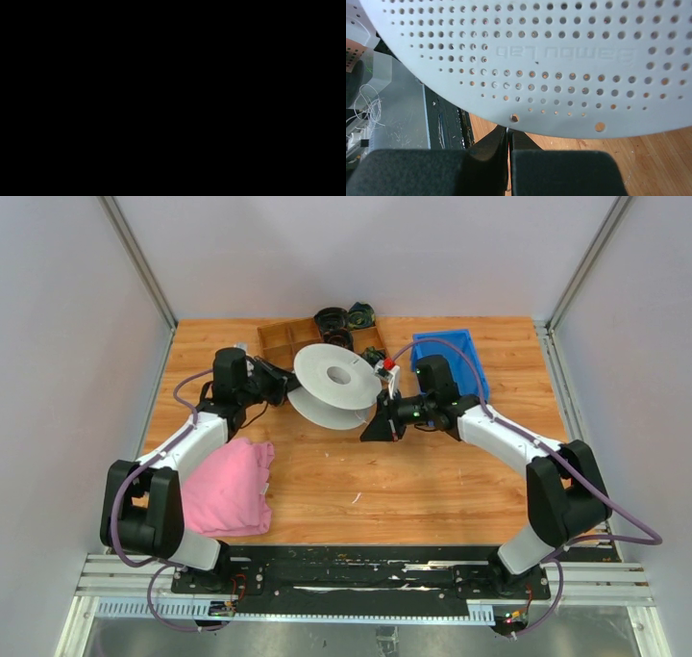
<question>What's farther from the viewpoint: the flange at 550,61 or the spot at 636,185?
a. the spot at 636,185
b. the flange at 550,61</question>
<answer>a</answer>
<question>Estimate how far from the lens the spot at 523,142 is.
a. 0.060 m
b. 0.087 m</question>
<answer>b</answer>
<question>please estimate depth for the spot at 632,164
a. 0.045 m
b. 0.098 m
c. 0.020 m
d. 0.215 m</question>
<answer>d</answer>
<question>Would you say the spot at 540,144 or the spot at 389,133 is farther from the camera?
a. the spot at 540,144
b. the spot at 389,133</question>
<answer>b</answer>
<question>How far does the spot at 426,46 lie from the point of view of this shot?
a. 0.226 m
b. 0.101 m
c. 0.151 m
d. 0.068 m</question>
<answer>d</answer>
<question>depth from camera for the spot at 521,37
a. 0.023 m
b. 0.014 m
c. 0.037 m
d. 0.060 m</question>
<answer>d</answer>
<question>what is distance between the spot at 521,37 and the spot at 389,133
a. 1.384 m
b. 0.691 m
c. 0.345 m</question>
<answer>b</answer>
